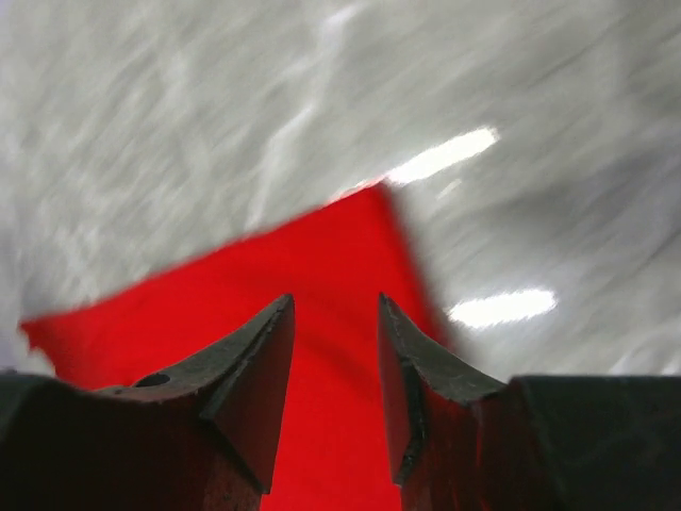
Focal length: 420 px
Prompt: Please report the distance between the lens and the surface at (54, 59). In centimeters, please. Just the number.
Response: 32.6

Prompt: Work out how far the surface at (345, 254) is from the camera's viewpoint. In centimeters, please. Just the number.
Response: 21.7

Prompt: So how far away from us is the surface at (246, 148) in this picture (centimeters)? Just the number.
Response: 23.8

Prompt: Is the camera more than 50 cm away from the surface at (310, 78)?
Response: no

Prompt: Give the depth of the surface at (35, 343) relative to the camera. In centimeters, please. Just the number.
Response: 59.3

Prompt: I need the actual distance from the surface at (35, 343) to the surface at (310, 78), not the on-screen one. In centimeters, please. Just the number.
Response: 62.1

